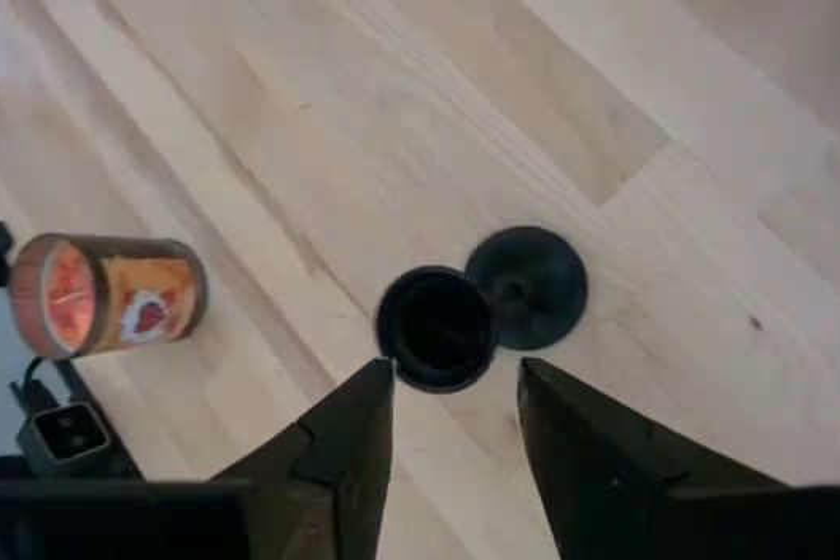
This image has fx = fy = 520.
end effector to the orange-filled jar at (105, 291) axial: 18.0 cm
side shift to align with the orange-filled jar at (105, 291): 18.4 cm left
